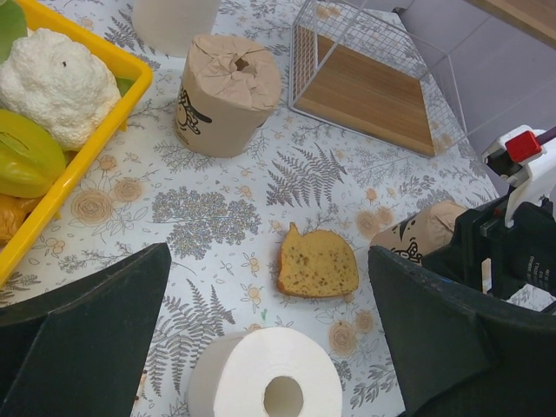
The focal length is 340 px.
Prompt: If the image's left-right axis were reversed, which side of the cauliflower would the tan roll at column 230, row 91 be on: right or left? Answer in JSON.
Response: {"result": "left"}

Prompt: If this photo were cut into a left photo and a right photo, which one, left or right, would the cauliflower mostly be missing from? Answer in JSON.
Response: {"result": "right"}

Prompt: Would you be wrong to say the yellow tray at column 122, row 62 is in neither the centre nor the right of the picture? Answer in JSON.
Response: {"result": "no"}

